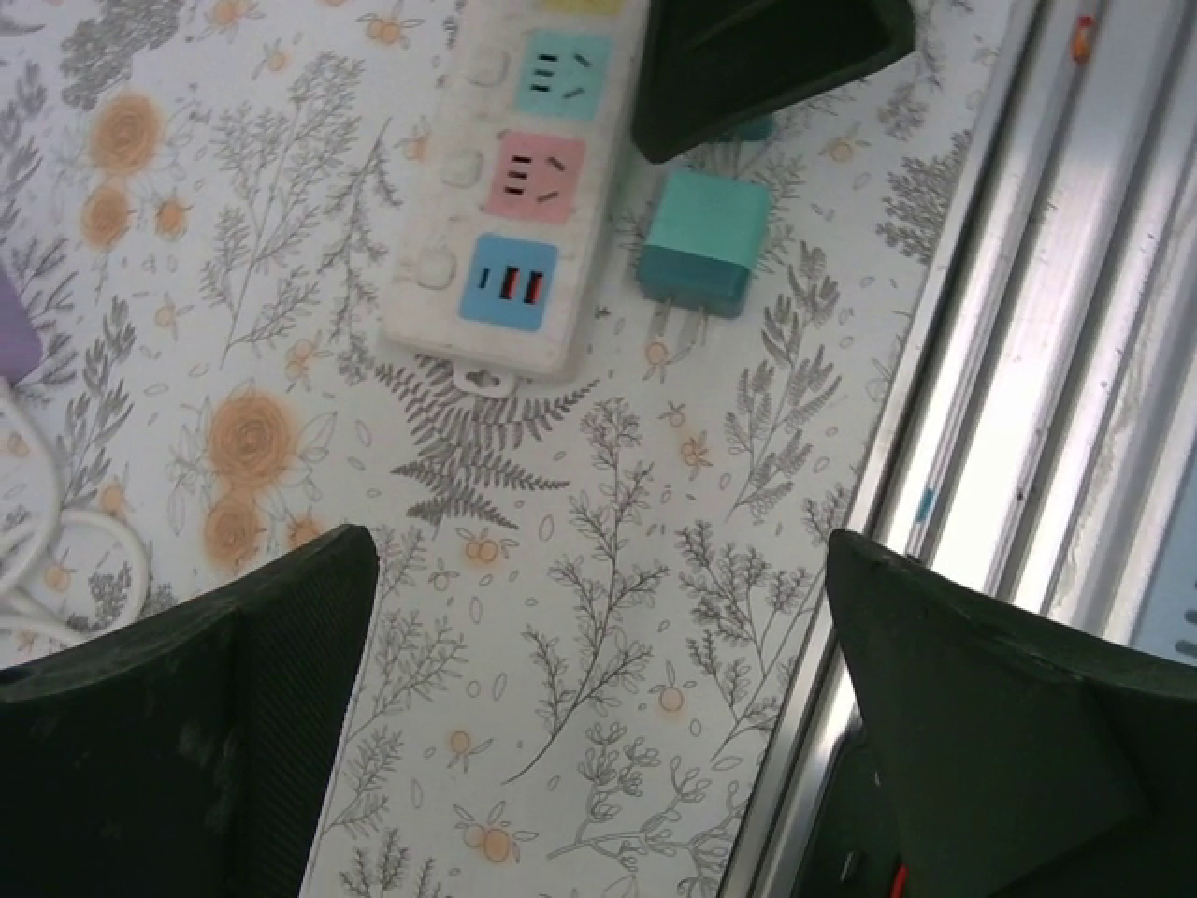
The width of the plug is 4.2 cm.
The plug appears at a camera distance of 26.9 cm.
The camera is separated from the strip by 28.2 cm.
